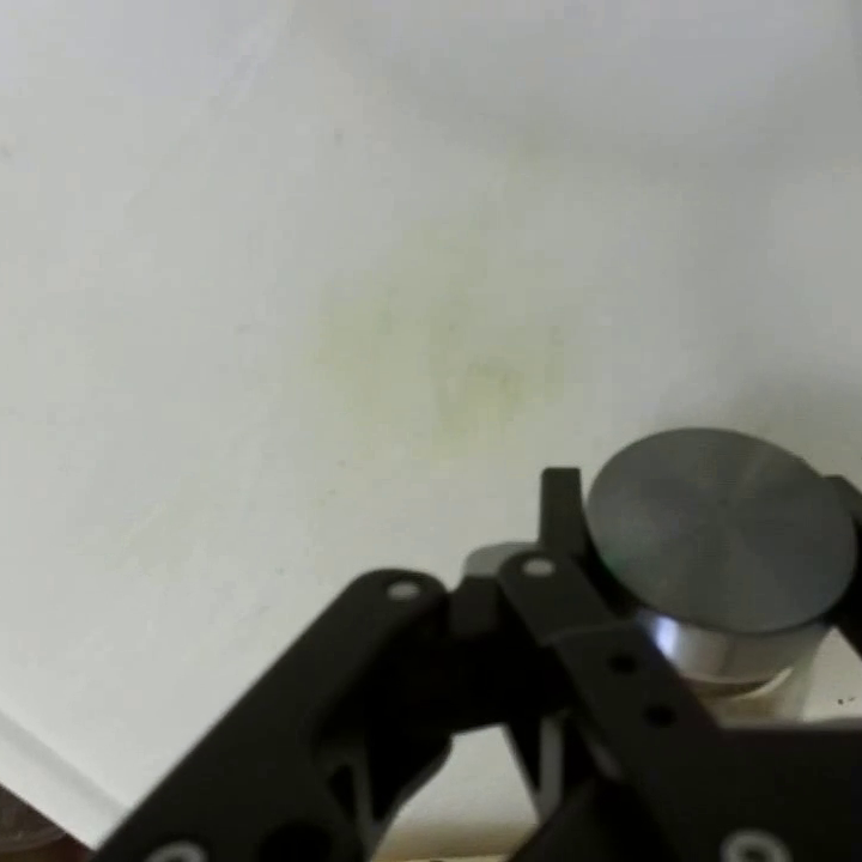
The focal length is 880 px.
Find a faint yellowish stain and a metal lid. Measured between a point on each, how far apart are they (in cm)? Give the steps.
Faint yellowish stain: at (478, 388), depth ≈ 19.4 cm
Metal lid: at (723, 526), depth ≈ 13.8 cm
Gap in the image plane ≈ 4.9 cm
Depth gap = 19.4 - 13.8 = 5.6 cm
Distance = √(gap in the image plane² + depth gap²) = √(4.9² + 5.6²) = 7.4 cm
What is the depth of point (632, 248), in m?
0.180
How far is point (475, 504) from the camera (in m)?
0.210
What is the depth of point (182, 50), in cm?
15.3
